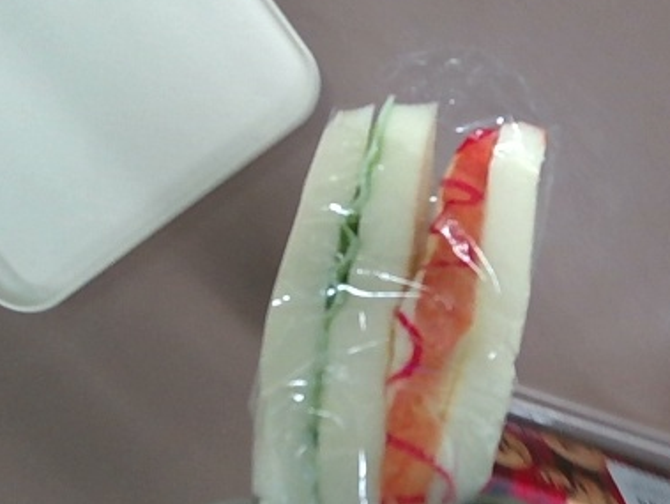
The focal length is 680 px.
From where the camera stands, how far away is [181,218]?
47.1 cm

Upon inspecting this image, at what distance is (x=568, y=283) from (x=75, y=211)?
33.5 centimetres

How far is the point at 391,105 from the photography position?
0.164 metres

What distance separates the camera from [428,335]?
0.419ft

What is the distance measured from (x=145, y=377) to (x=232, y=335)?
0.068 m

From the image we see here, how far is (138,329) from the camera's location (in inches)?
19.14

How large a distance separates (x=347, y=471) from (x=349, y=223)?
51 mm

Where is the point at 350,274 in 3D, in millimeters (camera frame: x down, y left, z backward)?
(5, -3, -137)

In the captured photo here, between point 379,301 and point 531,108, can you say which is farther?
point 531,108

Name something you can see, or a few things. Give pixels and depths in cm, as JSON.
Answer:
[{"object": "tray", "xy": [43, 36], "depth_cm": 45.9}, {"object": "sandwich", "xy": [388, 388], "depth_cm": 12.3}, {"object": "cookie box", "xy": [624, 492], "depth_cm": 38.8}]

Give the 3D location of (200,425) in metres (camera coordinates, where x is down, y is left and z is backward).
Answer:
(0.120, 0.092, -0.493)

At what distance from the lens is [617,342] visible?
0.455 metres

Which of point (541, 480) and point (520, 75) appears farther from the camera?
point (520, 75)

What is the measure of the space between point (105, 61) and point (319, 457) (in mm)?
401

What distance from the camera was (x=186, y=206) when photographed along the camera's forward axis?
0.468m

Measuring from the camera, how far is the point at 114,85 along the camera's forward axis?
1.508 feet

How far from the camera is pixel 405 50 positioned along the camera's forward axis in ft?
1.442

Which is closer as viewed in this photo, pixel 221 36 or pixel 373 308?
pixel 373 308
